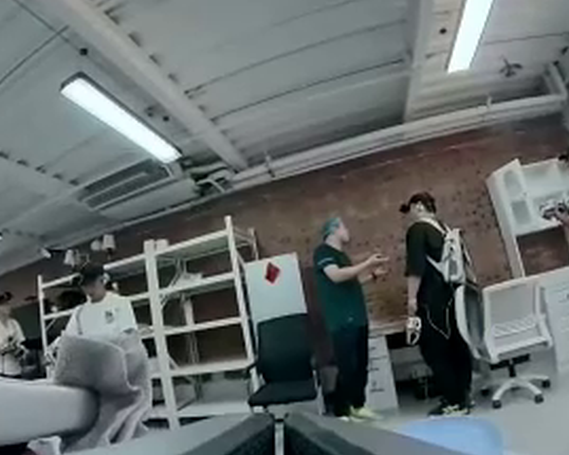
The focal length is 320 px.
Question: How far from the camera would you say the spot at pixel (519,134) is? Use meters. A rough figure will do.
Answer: approx. 2.9 m

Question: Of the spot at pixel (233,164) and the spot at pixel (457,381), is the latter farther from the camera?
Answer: nope

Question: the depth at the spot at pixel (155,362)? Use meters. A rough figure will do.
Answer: approx. 2.9 m

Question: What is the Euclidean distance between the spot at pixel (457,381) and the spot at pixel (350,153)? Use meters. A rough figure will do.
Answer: approx. 2.3 m

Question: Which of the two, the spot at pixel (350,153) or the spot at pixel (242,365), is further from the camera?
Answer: the spot at pixel (350,153)

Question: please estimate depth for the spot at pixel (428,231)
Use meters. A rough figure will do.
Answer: approx. 2.1 m

